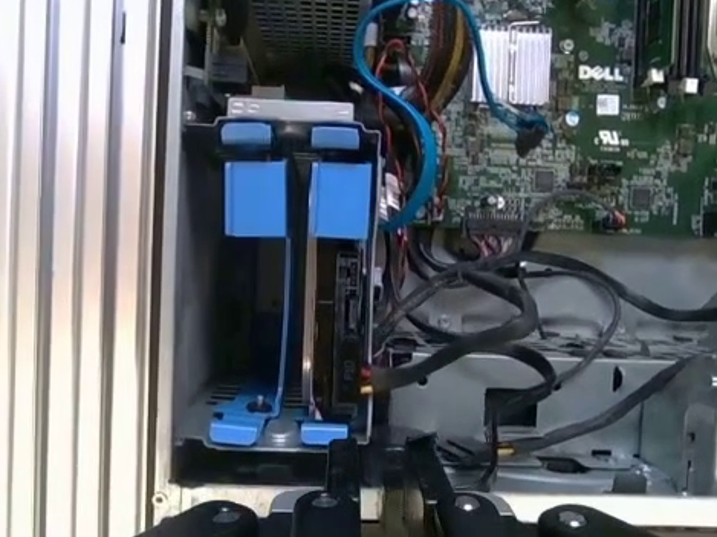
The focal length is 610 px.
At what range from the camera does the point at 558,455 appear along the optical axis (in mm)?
268

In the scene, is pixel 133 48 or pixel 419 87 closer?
pixel 419 87

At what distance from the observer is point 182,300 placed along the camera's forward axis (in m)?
0.220

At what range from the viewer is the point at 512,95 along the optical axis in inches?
13.69

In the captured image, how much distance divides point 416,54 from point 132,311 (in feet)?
0.738

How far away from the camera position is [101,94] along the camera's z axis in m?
0.359

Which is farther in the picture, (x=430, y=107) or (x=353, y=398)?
(x=430, y=107)

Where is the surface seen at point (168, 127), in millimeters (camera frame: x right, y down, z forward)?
(-62, -46, 197)

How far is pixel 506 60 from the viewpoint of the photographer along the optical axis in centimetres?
34.6

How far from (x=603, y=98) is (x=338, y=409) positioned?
0.824ft

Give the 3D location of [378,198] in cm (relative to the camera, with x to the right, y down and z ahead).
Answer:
(0.7, -2.5, 21.5)

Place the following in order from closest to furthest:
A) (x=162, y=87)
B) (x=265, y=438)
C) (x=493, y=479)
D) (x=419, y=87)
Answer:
(x=162, y=87), (x=265, y=438), (x=493, y=479), (x=419, y=87)

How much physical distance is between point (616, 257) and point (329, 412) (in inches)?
9.22

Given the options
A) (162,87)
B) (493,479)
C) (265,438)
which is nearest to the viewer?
(162,87)

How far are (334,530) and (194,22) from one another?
18.8 centimetres

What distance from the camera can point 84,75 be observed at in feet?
1.174

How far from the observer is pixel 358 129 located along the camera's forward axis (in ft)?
0.697

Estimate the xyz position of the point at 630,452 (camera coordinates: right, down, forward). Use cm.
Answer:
(12.2, 8.3, 27.5)

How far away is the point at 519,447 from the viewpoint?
260mm

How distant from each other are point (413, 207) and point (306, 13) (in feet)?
0.308

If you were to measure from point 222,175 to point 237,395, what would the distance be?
3.91 inches

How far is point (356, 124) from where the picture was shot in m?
0.212

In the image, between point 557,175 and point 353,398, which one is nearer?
point 353,398
